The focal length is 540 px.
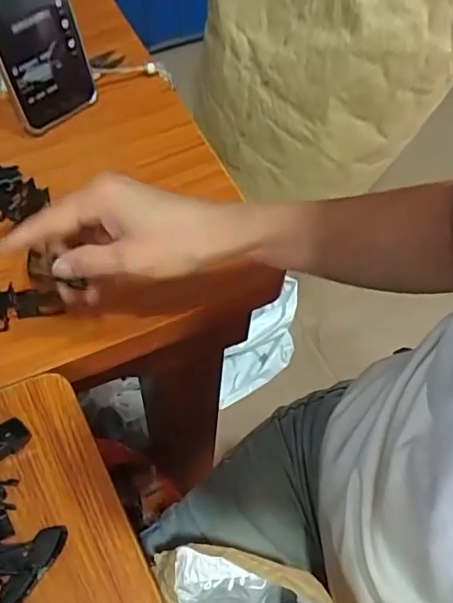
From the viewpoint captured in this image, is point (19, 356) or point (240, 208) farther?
point (19, 356)

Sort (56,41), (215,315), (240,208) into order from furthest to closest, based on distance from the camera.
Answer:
(56,41) > (215,315) > (240,208)

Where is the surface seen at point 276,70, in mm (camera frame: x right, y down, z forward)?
(64, -289, 849)

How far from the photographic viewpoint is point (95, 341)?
414mm

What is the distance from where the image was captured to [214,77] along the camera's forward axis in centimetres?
96.2

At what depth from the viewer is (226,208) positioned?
35.2 centimetres

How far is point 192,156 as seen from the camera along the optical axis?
538 mm

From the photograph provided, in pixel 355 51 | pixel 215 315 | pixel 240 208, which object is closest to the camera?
pixel 240 208

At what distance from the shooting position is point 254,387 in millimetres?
1040

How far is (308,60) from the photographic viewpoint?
2.775 feet

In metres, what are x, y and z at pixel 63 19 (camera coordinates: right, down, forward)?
(-0.140, -0.222, 0.526)

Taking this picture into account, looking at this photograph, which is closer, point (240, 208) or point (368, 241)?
point (240, 208)

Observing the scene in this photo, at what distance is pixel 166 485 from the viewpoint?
0.803 metres

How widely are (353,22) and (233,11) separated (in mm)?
195

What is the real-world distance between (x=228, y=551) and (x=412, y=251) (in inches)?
9.57

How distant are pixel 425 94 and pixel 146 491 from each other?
689 mm

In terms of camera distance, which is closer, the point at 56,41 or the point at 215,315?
the point at 215,315

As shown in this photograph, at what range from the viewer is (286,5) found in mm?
895

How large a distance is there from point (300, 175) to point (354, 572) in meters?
0.688

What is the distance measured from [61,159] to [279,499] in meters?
0.360

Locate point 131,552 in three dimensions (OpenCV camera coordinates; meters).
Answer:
(-0.062, 0.164, 0.317)

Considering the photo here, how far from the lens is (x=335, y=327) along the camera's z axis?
1068 millimetres

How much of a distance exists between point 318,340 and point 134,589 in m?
0.808
